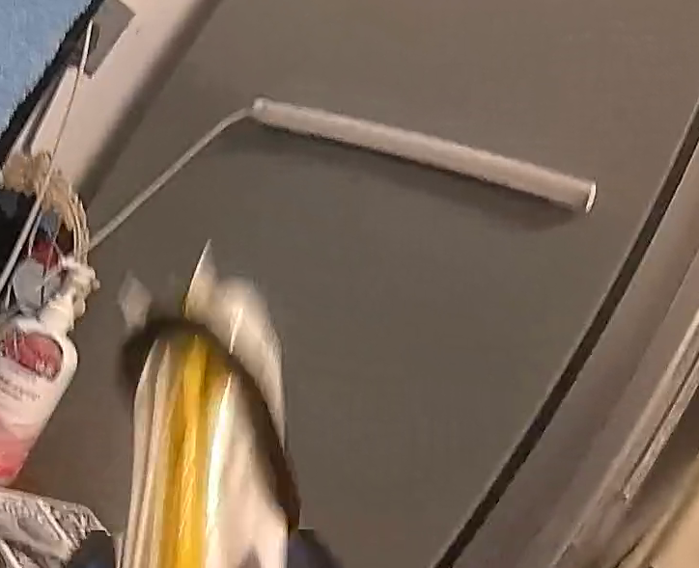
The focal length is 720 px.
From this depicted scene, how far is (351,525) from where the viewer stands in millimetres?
465

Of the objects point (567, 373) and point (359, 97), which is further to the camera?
point (359, 97)

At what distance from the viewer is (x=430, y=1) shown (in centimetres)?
58.2

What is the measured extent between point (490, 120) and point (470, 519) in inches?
11.11

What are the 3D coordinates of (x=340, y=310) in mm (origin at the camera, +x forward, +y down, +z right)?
(522, 19, -7)

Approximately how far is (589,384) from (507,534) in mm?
106

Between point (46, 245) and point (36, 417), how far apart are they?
0.154m

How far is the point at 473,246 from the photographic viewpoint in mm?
495

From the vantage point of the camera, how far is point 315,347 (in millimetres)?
521

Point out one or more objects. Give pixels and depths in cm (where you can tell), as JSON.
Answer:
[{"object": "shopping bag", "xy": [195, 478]}, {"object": "grey fridge", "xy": [448, 188], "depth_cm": 51.7}]

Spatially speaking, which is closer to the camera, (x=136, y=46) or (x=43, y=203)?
(x=43, y=203)

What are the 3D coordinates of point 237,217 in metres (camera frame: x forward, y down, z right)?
(0.590, -0.056, -0.092)

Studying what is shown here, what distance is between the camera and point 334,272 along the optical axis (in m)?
0.534

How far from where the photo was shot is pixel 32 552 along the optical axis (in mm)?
409

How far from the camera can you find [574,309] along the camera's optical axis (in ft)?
1.483

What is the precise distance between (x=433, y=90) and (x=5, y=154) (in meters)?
0.350

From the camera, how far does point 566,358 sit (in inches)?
17.50

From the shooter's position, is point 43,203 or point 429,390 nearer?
point 429,390
